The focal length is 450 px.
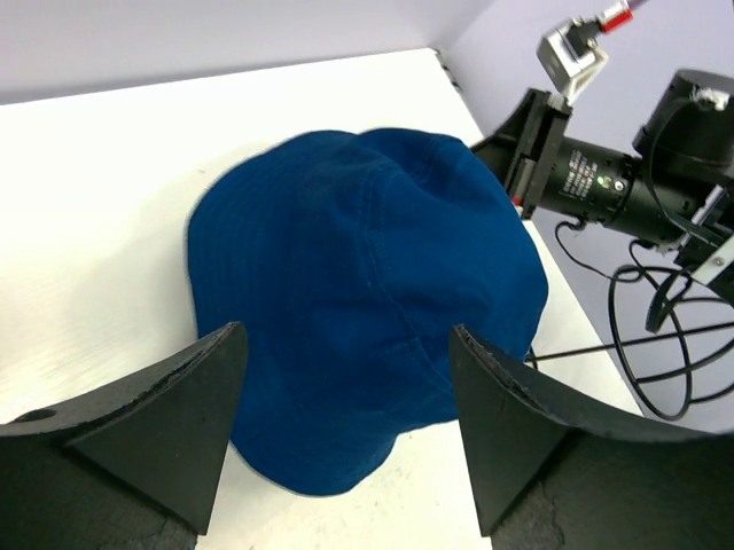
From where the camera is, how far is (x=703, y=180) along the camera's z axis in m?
0.298

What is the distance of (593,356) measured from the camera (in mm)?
663

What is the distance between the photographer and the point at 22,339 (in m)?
0.295

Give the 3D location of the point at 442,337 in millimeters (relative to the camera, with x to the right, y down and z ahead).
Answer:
(33, 24, 191)

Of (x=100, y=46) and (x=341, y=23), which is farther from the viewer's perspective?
(x=341, y=23)

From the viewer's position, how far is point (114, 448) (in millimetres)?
71

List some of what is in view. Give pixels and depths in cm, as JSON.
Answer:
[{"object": "hat", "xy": [367, 276], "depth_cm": 19.5}]

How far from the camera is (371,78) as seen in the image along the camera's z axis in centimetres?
57.6

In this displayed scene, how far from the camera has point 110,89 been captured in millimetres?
388

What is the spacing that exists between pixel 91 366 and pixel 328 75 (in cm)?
40.5

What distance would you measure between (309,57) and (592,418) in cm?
53.8

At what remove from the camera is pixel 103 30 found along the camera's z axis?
327 millimetres

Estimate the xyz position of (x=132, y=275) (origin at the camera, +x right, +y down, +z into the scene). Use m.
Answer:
(-0.179, -0.004, 0.346)

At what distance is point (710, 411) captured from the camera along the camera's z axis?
68.5cm

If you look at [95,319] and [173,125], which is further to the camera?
[173,125]

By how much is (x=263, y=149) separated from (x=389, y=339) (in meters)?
0.320

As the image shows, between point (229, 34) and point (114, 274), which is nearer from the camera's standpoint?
point (114, 274)

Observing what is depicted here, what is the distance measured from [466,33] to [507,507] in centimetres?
75.5
